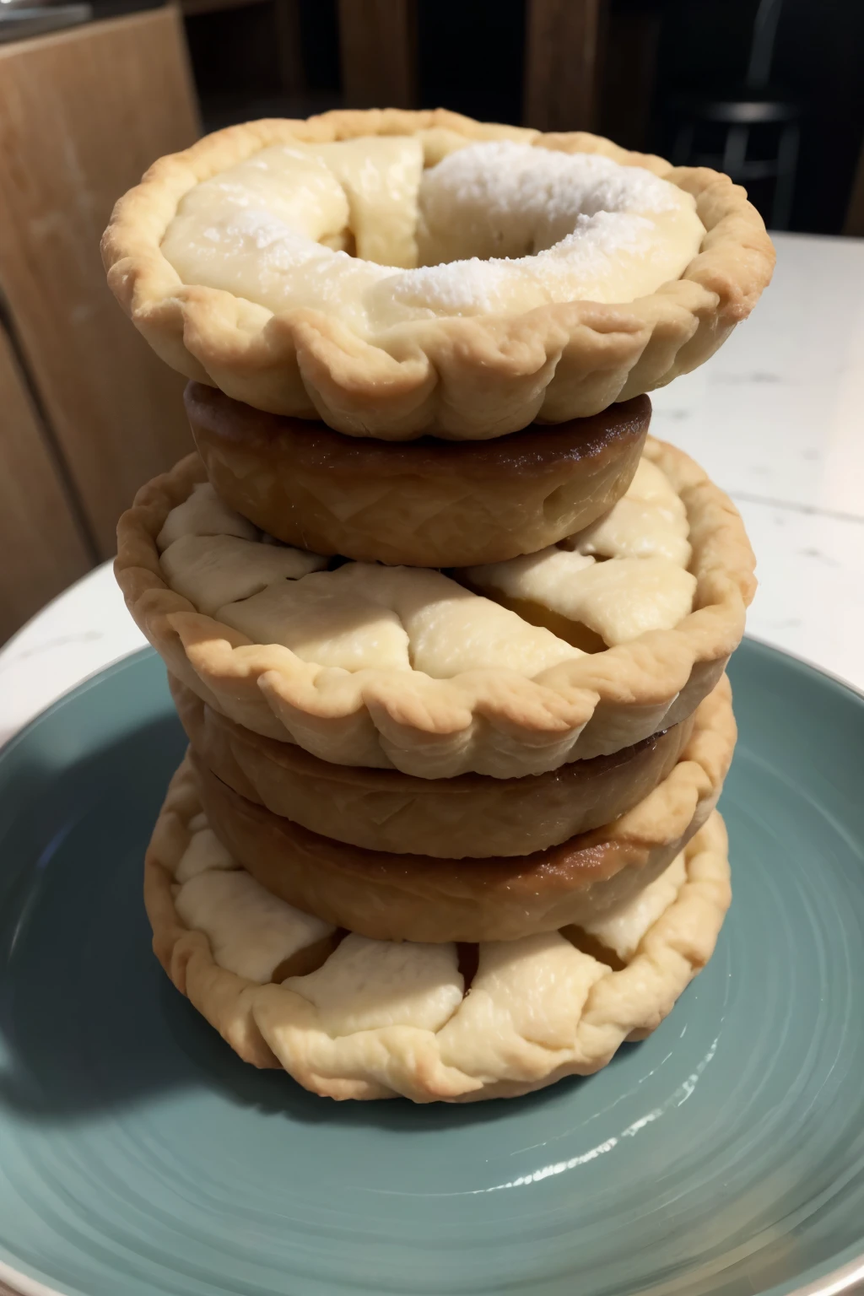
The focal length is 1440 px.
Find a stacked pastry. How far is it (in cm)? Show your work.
Position in the image: (438, 594)
Edge pixels: (423, 120), (454, 1099)
Size in pixels = sqrt((454 - 423)^2 + (1099 - 120)^2) = 979 px
Real size ≈ 18.7 cm
Depth = focal length * real size / size in pixels = 1440 * 18.7 / 979 = 27.5 cm
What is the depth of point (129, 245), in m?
0.266
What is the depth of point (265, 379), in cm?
24.2
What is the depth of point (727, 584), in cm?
27.9
